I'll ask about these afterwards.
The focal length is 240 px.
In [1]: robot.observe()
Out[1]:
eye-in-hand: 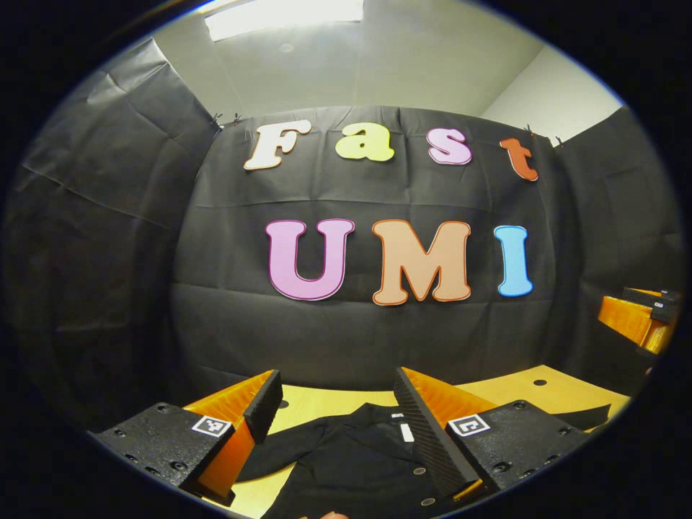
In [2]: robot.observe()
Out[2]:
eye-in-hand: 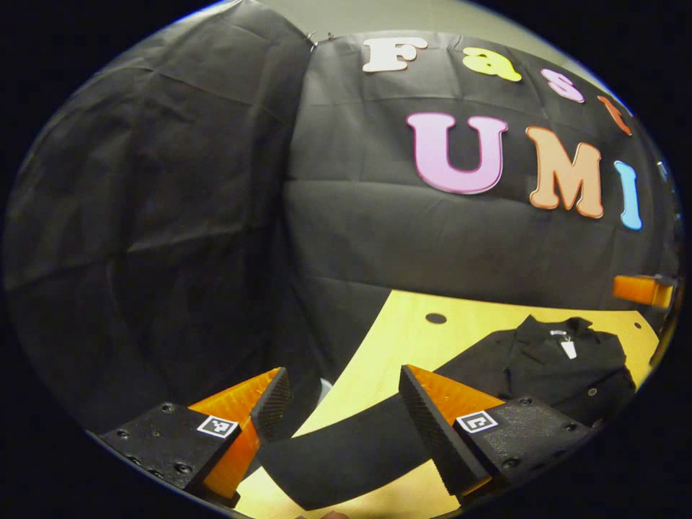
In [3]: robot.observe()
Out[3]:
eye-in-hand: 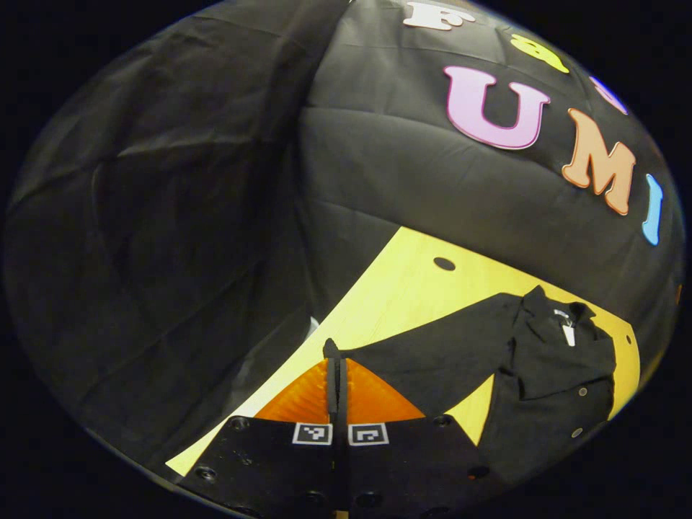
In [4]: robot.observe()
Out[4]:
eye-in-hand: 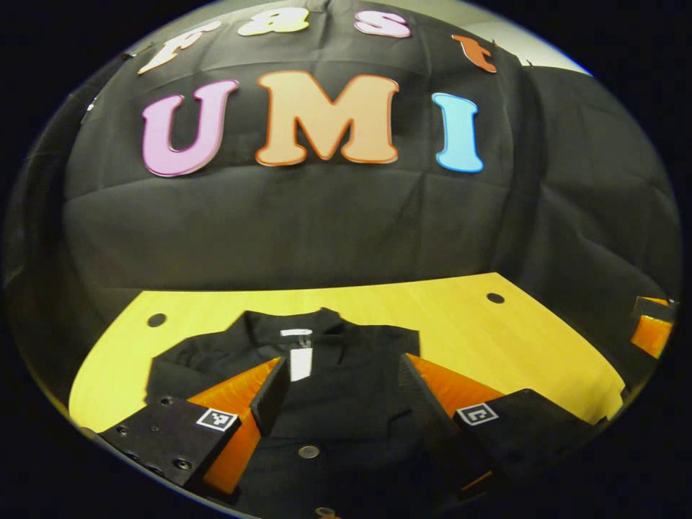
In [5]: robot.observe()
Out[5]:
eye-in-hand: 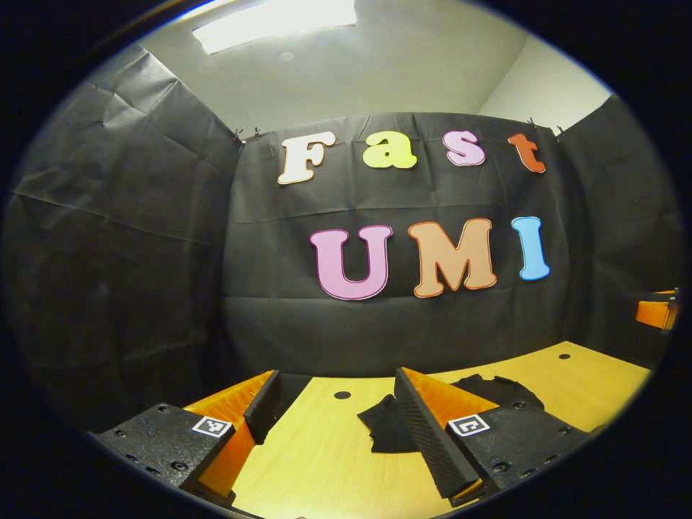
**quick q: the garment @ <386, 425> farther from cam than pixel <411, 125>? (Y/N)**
N

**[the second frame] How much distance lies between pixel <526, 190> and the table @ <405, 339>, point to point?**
~0.55m

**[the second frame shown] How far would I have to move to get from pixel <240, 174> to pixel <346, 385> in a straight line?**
About 0.55m, straight-line.

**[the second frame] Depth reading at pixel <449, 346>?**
Depth: 0.35m.

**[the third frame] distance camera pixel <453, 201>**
Roughly 0.56m.

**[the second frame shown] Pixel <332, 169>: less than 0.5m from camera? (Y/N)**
N

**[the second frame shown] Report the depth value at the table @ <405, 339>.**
The camera is 0.37m from the table @ <405, 339>.

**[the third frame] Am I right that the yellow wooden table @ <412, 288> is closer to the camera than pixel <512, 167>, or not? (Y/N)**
Y

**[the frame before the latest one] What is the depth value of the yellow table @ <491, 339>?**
It's 0.37m away.

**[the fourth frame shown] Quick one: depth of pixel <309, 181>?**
About 0.50m.

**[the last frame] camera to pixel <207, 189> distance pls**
0.75m, roughly.

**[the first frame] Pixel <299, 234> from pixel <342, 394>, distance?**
Roughly 0.61m in a straight line.

